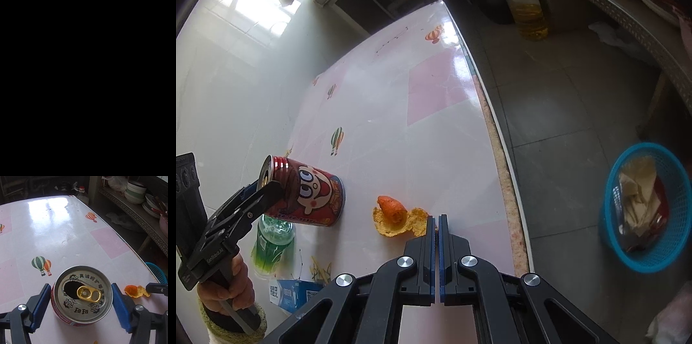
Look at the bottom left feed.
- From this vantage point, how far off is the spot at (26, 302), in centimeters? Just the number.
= 17.2
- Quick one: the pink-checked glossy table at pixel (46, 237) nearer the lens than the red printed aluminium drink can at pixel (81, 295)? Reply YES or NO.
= NO.
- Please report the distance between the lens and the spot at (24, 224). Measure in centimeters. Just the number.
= 28.8
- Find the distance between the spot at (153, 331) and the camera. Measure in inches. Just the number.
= 6.2
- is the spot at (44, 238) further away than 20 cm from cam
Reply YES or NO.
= YES.
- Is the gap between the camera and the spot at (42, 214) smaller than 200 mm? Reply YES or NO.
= NO.
